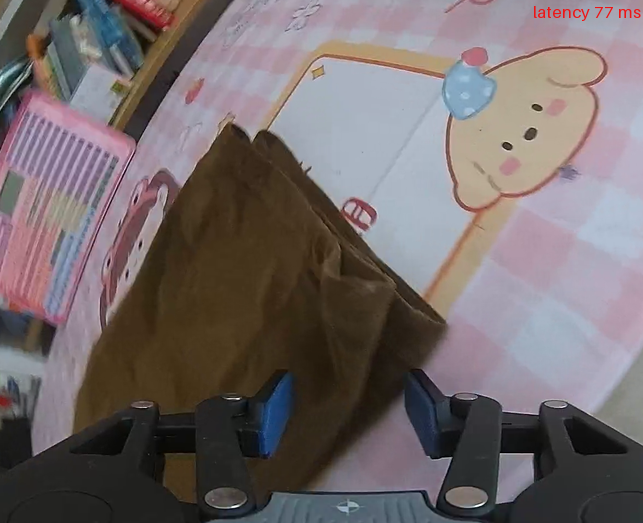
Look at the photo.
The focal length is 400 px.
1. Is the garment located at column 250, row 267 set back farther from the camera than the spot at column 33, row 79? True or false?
False.
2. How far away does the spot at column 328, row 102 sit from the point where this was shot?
259 mm.
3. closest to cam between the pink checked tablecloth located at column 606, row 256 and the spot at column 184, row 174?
The pink checked tablecloth located at column 606, row 256.
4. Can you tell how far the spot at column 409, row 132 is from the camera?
206 mm.
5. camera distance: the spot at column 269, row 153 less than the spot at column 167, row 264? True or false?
True.
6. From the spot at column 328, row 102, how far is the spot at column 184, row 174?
182 mm.
